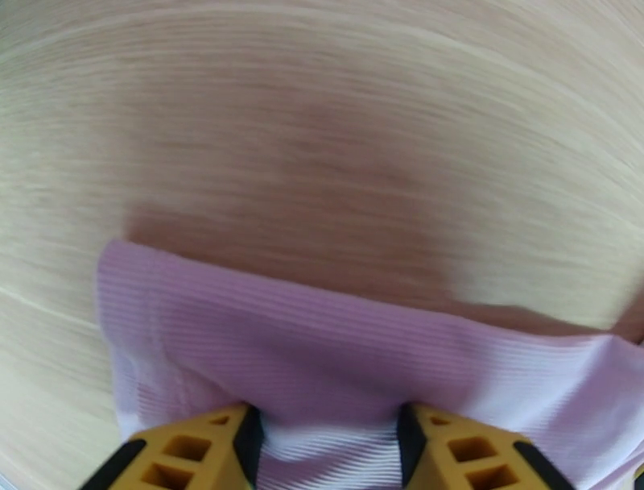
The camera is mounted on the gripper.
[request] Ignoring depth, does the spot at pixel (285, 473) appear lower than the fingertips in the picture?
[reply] Yes.
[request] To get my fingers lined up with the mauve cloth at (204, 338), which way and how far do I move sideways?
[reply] 0.032 m left or so.
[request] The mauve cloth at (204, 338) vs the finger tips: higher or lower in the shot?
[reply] In the shot, the mauve cloth at (204, 338) appears higher than the finger tips.
